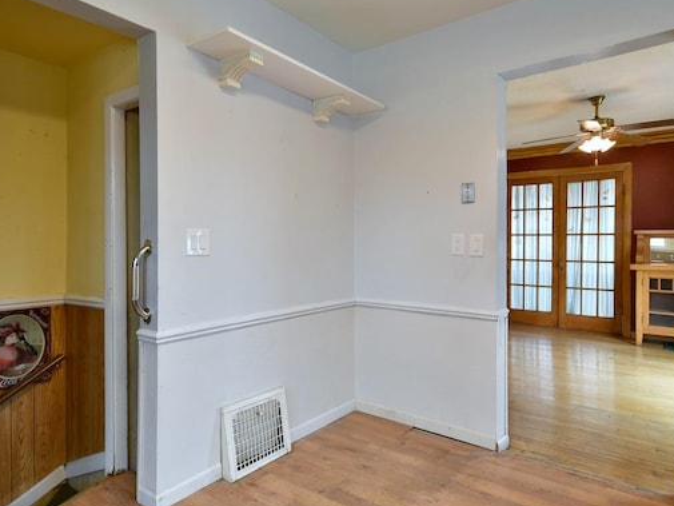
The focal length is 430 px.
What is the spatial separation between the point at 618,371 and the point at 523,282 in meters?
2.40

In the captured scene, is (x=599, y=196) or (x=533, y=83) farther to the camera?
(x=599, y=196)

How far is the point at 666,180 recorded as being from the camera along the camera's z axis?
4.97m

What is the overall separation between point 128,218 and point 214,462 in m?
1.46

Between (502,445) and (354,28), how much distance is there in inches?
103

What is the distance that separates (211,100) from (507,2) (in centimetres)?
167

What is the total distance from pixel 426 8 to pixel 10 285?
297cm

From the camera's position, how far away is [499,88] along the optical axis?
2.37 meters

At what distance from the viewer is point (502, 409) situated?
2440 mm

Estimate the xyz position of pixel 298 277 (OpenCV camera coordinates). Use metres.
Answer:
(-0.23, 0.14, 2.62)

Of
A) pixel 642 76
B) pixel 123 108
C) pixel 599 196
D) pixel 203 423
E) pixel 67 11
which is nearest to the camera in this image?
pixel 67 11

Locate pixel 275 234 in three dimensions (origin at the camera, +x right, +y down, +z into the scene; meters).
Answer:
(-0.34, -0.11, 2.47)

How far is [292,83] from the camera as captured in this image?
7.80ft

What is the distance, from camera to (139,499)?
2.04 m

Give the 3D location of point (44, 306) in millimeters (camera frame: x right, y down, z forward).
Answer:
(-1854, 338, 2869)

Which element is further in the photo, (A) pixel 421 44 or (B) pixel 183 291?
(A) pixel 421 44

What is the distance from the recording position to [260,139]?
2367 millimetres

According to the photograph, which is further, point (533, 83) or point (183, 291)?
point (533, 83)

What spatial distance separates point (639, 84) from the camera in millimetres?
3428

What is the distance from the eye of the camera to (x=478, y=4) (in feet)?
7.56

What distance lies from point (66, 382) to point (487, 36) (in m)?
3.40

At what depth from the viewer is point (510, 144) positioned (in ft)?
18.4

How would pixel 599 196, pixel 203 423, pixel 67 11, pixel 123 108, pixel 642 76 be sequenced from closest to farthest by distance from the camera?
pixel 67 11, pixel 203 423, pixel 123 108, pixel 642 76, pixel 599 196
